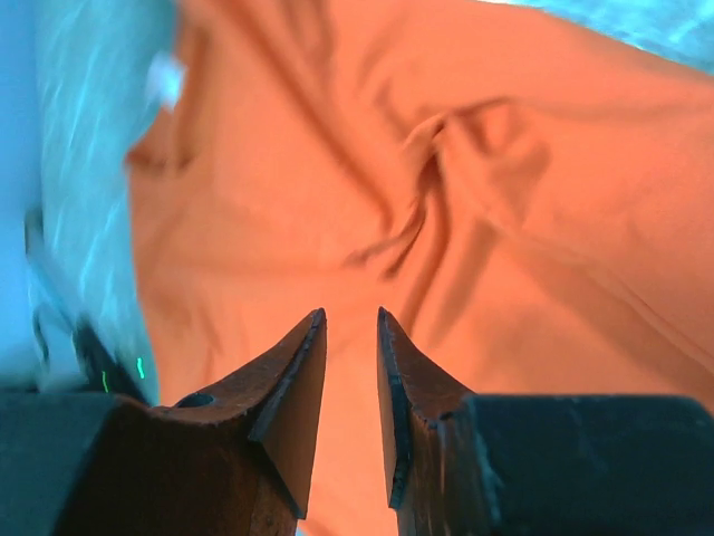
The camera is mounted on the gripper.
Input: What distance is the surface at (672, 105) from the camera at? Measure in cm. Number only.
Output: 13.6
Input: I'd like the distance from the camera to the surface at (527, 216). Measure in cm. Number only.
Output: 17.1
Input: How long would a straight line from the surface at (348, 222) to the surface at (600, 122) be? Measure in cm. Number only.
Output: 12.8
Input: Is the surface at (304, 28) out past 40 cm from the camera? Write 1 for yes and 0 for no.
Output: 0
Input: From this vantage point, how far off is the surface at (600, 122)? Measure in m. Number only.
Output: 0.144
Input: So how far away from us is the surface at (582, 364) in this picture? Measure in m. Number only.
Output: 0.172
